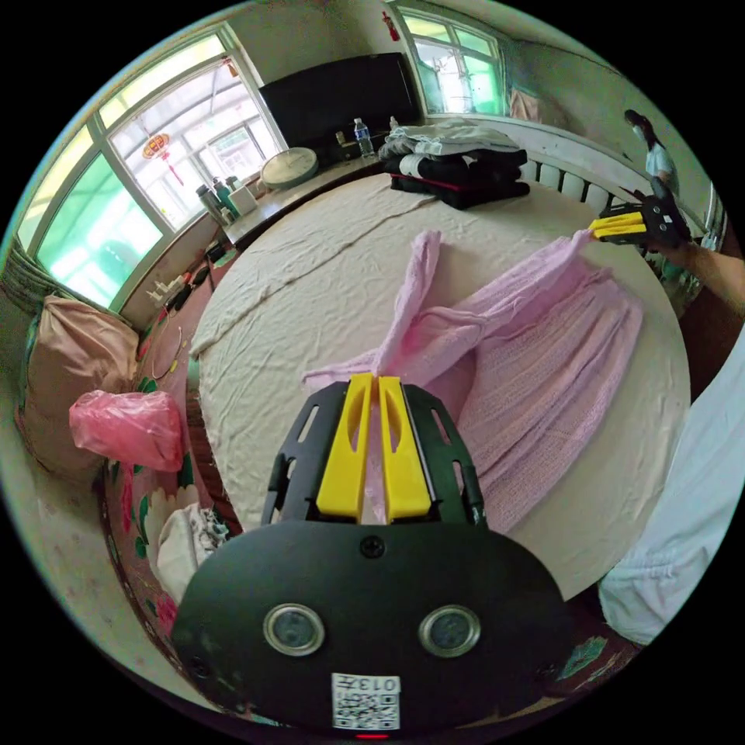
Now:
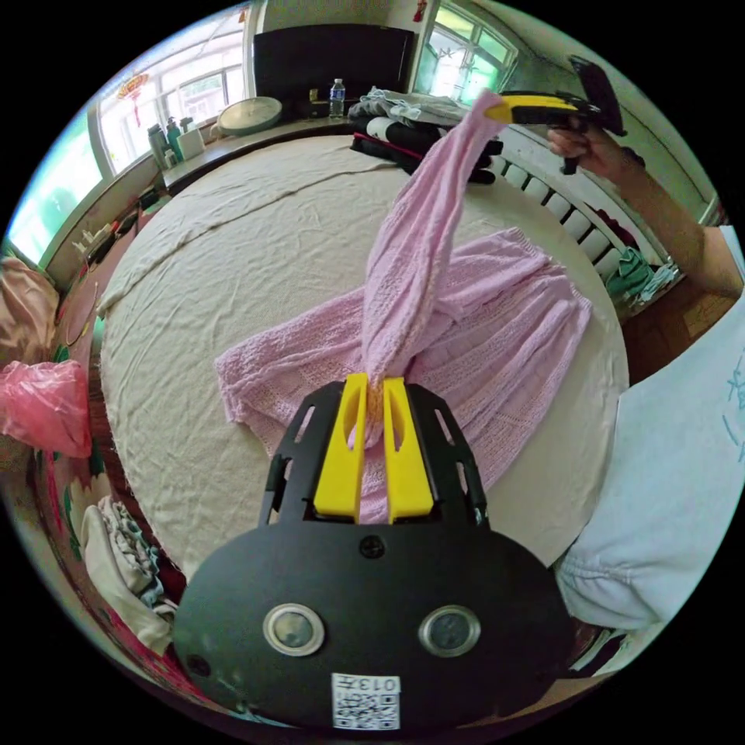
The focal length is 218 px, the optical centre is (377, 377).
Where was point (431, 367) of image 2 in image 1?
[484, 392]
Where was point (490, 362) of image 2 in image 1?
[540, 383]
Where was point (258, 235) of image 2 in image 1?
[329, 288]
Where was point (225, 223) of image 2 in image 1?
[299, 278]
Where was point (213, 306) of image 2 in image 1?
[302, 351]
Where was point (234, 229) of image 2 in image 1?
[308, 283]
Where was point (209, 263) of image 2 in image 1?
[292, 315]
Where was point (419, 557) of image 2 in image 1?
on the gripper
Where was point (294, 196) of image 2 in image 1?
[353, 247]
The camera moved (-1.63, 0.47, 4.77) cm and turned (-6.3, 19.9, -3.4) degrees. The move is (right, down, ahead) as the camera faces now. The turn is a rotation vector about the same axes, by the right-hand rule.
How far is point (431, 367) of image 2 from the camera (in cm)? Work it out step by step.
Match in image 1: (484, 392)
Lens distortion: too large to triangulate
Estimated depth ≈ 20.2 cm
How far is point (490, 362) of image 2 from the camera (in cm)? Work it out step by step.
Match in image 1: (540, 383)
Lens distortion: too large to triangulate
Estimated depth ≈ 21.7 cm
